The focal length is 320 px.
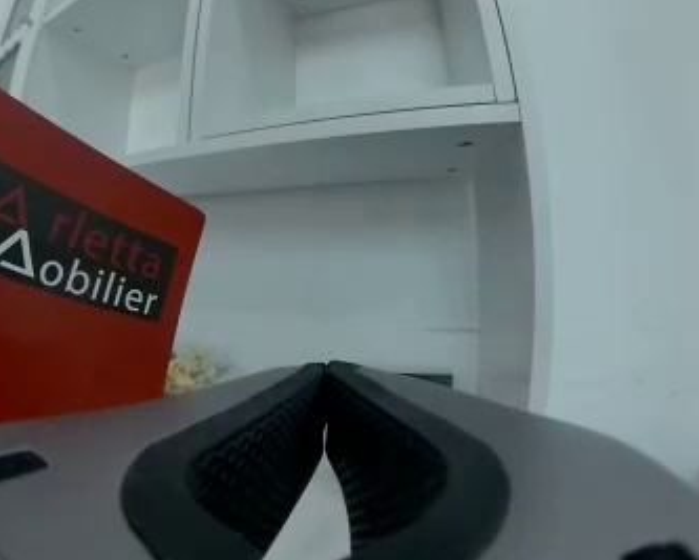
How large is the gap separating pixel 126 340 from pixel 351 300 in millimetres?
352

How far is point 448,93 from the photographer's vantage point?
200 mm

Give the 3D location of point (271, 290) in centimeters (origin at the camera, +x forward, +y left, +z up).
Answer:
(53.2, 12.9, -2.0)

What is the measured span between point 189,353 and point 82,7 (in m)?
0.634

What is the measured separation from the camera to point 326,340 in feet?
1.712

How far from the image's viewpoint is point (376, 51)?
424mm

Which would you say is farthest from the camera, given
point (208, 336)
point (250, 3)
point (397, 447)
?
point (208, 336)

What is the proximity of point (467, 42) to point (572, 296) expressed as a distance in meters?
0.371

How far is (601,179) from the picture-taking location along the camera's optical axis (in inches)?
15.18

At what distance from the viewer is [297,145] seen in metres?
0.247

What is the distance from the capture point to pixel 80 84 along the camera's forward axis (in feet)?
1.381

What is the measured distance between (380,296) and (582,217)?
31.8 centimetres

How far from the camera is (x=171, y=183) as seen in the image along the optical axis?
38.8 centimetres

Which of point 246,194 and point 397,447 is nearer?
point 397,447

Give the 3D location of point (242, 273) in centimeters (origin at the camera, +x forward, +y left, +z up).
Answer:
(54.2, 18.6, 0.7)

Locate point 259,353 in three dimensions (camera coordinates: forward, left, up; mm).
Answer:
(557, 156, -132)

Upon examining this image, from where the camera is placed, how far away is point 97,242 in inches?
6.03

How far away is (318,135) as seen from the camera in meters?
0.226

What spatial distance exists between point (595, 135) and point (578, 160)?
0.166ft

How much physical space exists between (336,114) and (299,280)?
33.1 cm

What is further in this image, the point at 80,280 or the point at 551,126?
the point at 551,126

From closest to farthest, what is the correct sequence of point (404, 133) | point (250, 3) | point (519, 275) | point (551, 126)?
point (404, 133) < point (519, 275) < point (250, 3) < point (551, 126)

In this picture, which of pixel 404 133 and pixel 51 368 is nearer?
pixel 51 368
